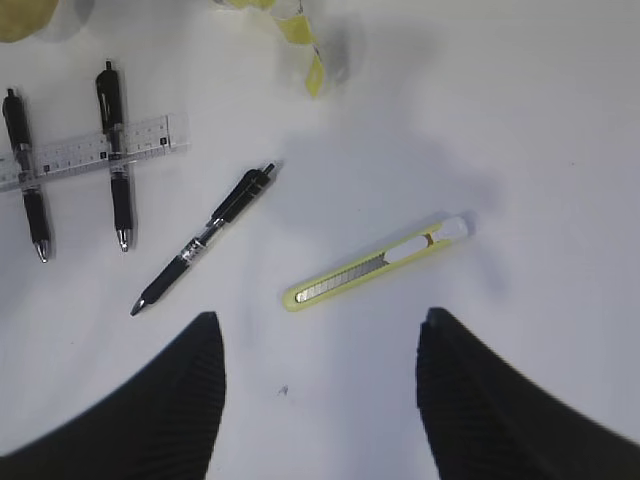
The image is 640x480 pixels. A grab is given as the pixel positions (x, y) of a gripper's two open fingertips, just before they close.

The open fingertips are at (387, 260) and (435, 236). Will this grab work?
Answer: No

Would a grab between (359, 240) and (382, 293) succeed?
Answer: Yes

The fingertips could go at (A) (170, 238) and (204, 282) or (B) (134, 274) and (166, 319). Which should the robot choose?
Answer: A

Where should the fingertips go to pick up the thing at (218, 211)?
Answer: [[189, 226], [219, 258]]

